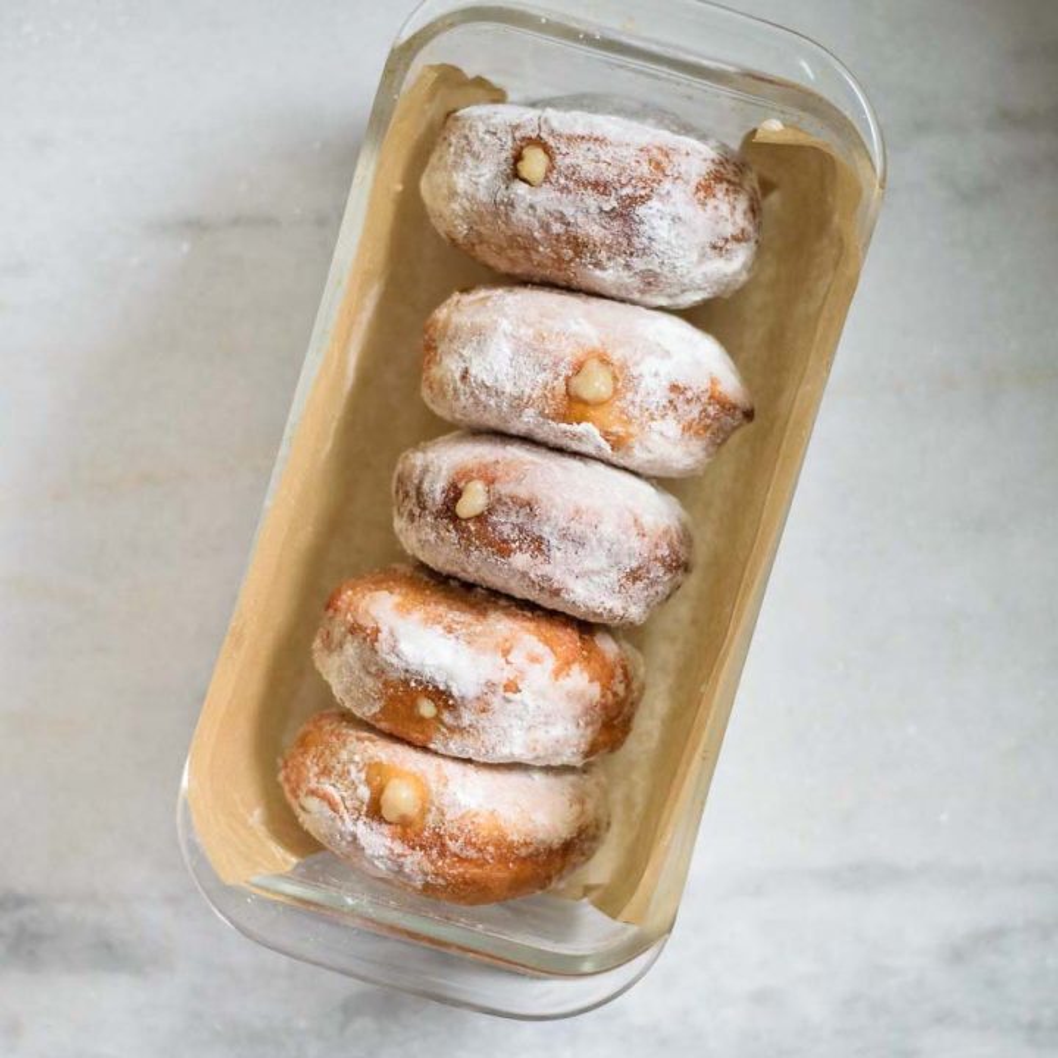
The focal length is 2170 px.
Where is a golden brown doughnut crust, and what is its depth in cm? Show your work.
Position in the image: (548, 357)
Endpoints: (425, 340), (751, 416)
Size in the image = sqrt((751 - 425)^2 + (416 - 340)^2) = 335 px
Physical size: about 8.6 cm
Depth = focal length * physical size / size in the image = 2170 * 8.6 / 335 = 55.7 cm
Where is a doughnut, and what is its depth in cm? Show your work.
Position in the image: (594, 203)
Endpoints: (426, 168), (758, 238)
Size in the image = sqrt((758 - 426)^2 + (238 - 168)^2) = 339 px
Physical size: about 8.8 cm
Depth = focal length * physical size / size in the image = 2170 * 8.8 / 339 = 56.3 cm
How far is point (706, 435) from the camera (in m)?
0.565
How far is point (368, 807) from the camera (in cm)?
55.8
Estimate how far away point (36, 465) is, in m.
0.635
